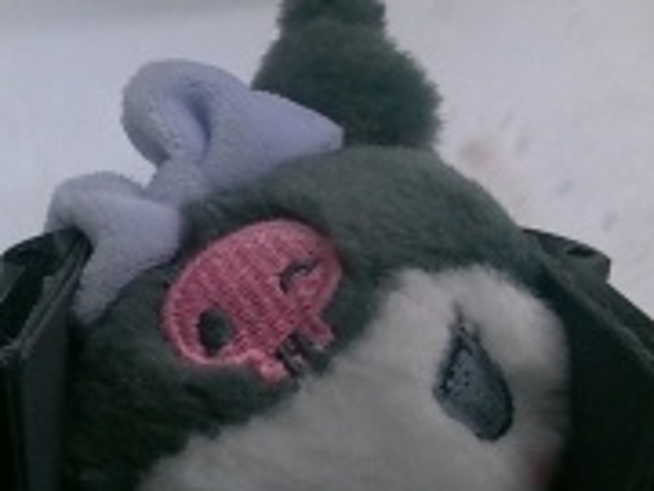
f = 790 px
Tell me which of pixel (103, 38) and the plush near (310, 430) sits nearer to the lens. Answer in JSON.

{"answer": "plush near (310, 430)"}

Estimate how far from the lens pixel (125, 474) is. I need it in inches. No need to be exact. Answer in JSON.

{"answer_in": 3}

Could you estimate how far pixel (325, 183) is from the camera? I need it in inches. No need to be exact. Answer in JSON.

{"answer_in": 4}

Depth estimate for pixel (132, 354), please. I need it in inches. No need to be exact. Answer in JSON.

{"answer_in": 3}

